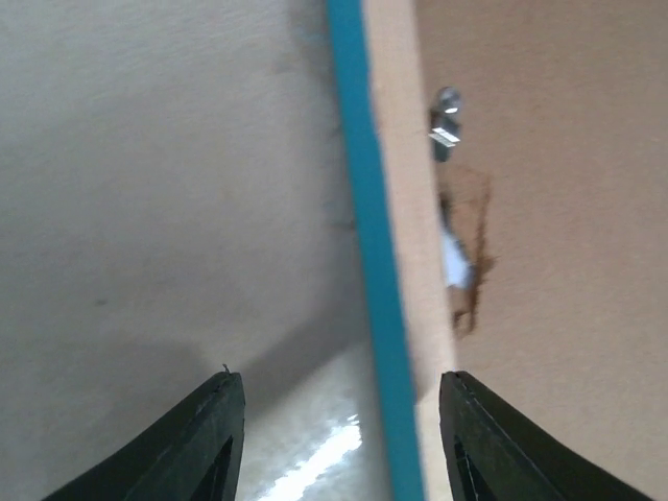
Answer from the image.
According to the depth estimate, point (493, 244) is 135 mm from the camera.
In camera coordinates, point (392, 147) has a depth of 102 mm.
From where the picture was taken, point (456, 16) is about 128 mm away.
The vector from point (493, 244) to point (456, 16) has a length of 74 mm.
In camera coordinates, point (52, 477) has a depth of 89 mm.
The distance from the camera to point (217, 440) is 85 mm.
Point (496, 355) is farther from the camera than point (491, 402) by 62 mm.
